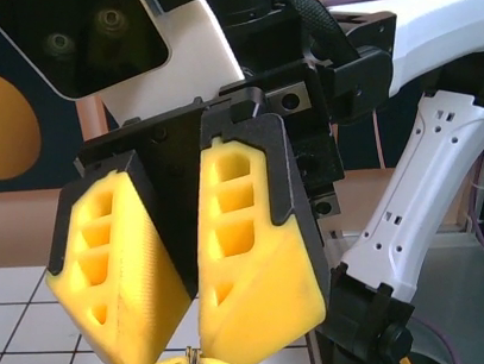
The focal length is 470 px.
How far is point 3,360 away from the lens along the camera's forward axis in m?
0.567

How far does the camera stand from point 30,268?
0.749m

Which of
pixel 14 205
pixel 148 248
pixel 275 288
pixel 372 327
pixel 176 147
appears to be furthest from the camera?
pixel 14 205

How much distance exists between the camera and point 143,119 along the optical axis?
0.552 ft

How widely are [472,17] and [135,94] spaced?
30.1 centimetres

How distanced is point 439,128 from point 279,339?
0.374 metres

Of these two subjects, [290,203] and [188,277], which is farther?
[188,277]

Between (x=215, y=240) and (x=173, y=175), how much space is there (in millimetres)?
58

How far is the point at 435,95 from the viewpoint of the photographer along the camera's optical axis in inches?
17.33

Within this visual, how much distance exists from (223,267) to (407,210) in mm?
366

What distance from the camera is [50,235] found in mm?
799

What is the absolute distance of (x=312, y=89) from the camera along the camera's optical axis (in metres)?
0.168

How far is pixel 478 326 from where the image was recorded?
0.609m

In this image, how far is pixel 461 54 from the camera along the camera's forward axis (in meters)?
0.380

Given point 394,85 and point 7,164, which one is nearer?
point 394,85

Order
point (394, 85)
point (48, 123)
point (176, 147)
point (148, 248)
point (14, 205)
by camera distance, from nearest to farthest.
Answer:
point (148, 248)
point (176, 147)
point (394, 85)
point (48, 123)
point (14, 205)

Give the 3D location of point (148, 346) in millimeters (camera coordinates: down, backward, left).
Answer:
(45, -124, 26)

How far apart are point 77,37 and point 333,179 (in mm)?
100

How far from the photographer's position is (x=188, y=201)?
178 mm

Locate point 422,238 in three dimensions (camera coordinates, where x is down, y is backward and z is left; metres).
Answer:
(0.052, -0.445, -0.162)

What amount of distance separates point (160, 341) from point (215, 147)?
60mm

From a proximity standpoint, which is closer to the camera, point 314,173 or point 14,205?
point 314,173

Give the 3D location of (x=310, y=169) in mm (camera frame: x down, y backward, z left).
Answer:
(-4, -175, -24)
